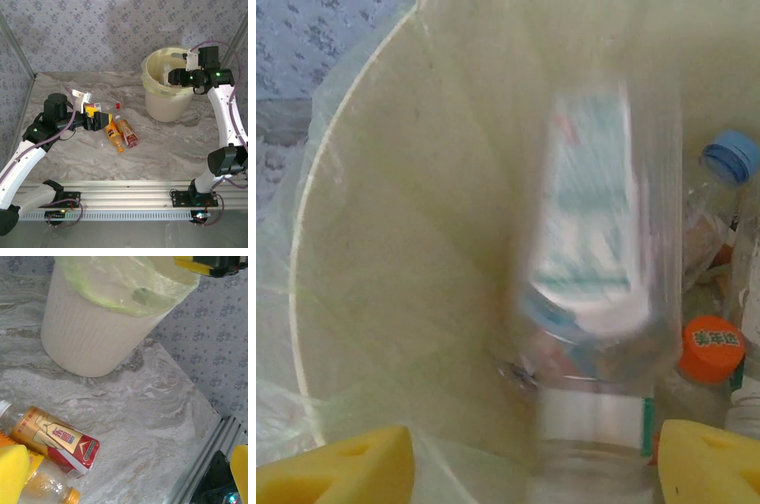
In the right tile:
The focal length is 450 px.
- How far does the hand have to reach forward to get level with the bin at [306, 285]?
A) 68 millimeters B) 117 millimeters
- A
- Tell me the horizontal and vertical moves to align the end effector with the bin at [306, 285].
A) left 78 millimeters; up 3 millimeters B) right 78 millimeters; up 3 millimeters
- A
